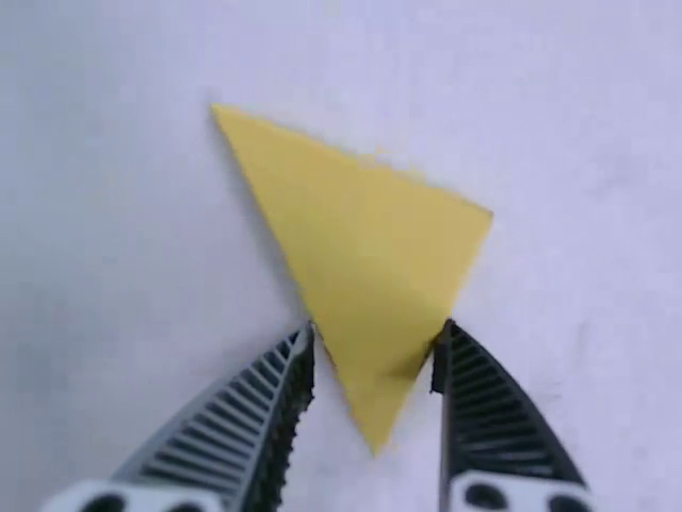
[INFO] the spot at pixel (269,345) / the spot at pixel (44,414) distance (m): 0.074
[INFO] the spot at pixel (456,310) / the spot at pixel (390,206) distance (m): 0.032
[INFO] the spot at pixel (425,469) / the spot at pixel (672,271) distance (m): 0.082
